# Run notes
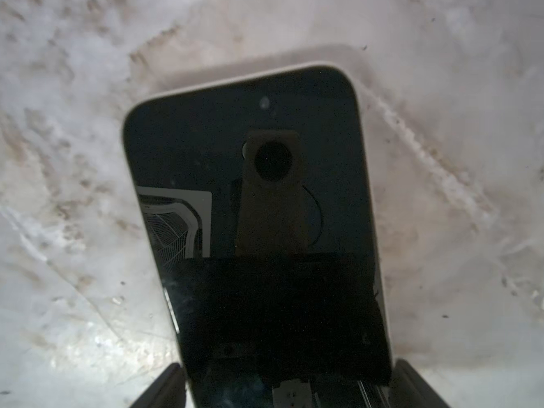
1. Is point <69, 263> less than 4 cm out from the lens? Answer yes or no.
No
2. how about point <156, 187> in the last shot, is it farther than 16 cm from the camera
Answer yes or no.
No
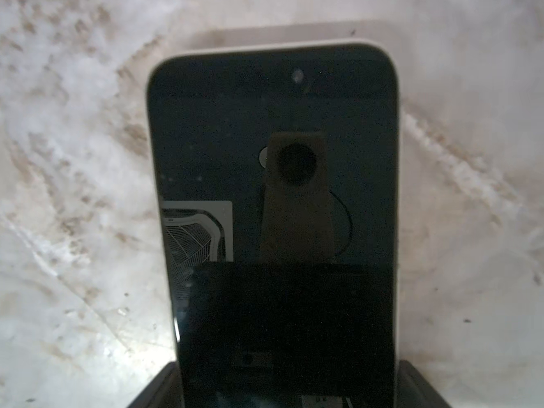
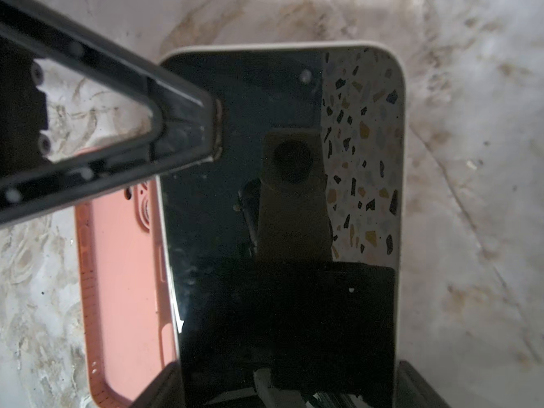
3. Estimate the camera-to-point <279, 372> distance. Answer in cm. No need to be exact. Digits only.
9
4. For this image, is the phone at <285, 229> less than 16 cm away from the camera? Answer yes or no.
Yes
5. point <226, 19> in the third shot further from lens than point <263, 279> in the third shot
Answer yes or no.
Yes
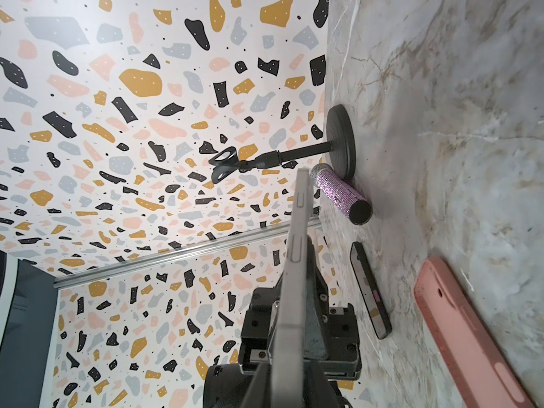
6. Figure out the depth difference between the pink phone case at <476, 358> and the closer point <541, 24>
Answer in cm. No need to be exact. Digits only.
8
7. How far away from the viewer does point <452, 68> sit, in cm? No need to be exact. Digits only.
18
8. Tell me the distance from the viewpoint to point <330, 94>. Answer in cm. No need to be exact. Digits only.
49
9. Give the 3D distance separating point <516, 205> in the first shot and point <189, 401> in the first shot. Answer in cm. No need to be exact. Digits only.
14
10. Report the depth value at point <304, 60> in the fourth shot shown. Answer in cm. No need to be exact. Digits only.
52
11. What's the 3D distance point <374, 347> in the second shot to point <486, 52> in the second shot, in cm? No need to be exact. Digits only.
9
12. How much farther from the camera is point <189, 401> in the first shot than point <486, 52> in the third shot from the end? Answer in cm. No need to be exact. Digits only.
2
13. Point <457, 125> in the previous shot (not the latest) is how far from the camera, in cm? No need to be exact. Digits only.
8
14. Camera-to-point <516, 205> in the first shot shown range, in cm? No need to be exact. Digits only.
9
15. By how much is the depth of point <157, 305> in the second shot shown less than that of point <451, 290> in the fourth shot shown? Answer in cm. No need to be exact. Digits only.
11
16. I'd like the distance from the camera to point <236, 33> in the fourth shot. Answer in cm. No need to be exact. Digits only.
47
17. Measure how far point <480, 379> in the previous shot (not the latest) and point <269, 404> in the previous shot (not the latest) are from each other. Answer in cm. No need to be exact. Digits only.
7
